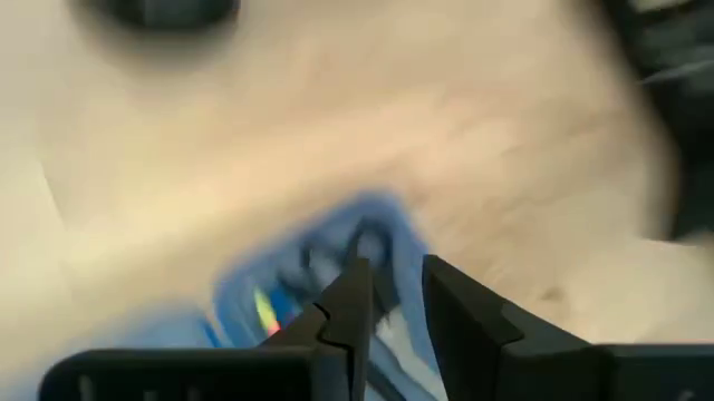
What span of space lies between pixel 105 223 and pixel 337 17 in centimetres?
24.7

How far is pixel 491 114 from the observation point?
0.328 m

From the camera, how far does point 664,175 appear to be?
356mm

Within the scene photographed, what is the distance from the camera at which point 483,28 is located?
348 mm

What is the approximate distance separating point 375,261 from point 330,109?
0.127m

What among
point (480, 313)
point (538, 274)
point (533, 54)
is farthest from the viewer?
point (533, 54)

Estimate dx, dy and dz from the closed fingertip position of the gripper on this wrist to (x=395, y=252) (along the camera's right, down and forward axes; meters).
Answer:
(0.017, 0.018, 0.171)

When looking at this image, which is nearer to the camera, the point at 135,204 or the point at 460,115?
the point at 135,204

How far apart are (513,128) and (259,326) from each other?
27.3 cm

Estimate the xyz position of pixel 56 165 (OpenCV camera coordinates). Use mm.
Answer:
(-216, -28, 255)

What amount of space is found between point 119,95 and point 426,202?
0.811 ft

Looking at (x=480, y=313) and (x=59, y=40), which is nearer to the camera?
(x=480, y=313)

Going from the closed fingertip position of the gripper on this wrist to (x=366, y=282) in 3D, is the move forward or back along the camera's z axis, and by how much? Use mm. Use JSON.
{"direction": "back", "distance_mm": 23}

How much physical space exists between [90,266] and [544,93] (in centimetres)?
40.6

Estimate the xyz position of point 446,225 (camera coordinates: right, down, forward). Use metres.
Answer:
(0.071, 0.017, 0.295)

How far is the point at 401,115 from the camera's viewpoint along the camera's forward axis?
308 mm

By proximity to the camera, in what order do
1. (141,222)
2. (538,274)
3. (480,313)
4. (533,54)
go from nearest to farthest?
(480,313) < (141,222) < (538,274) < (533,54)

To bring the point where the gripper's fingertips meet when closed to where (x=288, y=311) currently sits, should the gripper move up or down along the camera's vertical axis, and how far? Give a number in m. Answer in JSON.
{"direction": "down", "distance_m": 0.056}

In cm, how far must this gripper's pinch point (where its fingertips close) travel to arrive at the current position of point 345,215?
17.1

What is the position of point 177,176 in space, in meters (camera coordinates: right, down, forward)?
(-0.132, -0.021, 0.261)

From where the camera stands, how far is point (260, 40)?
0.970 ft

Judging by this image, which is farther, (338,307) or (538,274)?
(538,274)

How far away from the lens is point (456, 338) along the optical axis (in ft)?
0.252

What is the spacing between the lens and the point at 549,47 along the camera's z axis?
360 millimetres

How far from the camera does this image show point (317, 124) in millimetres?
290

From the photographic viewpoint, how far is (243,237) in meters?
0.260

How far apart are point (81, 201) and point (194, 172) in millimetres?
80
